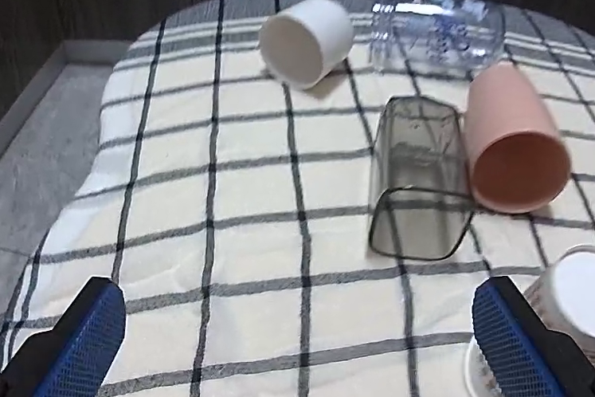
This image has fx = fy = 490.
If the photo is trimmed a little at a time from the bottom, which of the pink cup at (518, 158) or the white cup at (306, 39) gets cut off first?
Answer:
The pink cup
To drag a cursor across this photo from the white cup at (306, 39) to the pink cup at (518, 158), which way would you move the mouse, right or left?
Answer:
Right
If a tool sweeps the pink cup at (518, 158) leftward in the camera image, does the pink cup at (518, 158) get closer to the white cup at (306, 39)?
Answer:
Yes
